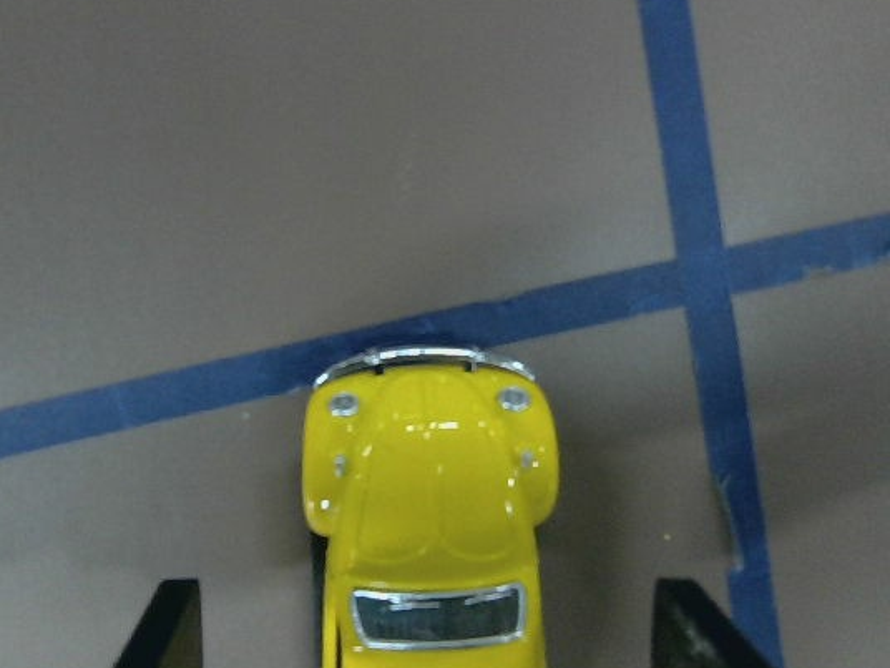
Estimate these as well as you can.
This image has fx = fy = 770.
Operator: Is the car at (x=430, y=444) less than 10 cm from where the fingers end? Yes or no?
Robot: Yes
